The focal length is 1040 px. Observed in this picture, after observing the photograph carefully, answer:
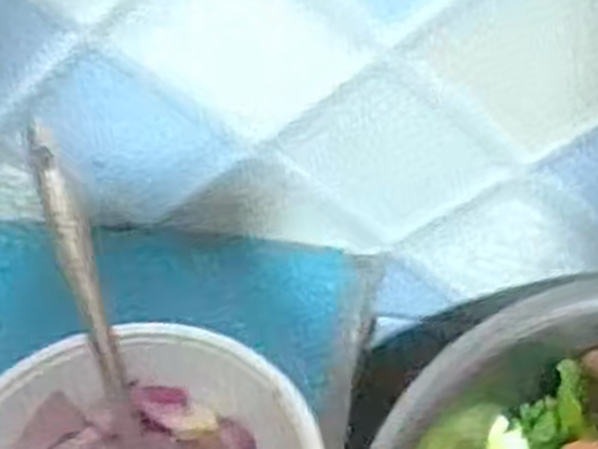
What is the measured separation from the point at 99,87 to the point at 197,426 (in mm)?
198

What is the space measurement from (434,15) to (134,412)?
9.34 inches

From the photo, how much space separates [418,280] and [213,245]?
0.431 ft

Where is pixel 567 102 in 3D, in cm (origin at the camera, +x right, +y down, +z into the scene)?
(13.8, -6.3, 53.5)

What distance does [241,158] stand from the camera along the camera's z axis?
0.612m

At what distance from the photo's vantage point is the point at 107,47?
0.566 meters

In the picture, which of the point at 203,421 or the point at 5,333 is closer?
the point at 203,421

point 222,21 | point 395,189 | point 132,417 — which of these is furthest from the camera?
point 395,189

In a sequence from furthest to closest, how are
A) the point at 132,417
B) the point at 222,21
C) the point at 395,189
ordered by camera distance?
the point at 395,189 → the point at 222,21 → the point at 132,417

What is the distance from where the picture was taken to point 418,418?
53.3 cm

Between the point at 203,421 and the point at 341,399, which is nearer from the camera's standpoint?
the point at 203,421

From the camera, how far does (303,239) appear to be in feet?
2.119

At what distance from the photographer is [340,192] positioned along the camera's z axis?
2.012ft

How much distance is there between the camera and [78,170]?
63.0cm

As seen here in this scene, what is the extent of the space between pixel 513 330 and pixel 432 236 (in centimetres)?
10.1

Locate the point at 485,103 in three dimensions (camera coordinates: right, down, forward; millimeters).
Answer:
(97, -62, 545)

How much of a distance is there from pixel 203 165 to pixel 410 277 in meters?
0.149

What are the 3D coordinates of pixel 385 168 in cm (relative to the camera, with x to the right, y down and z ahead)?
(4.9, -3.1, 59.3)

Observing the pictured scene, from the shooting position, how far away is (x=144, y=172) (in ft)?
2.063

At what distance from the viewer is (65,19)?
553 millimetres

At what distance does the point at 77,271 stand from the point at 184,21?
0.141m

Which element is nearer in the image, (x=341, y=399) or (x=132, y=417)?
(x=132, y=417)

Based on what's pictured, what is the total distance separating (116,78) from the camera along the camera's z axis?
22.85 inches
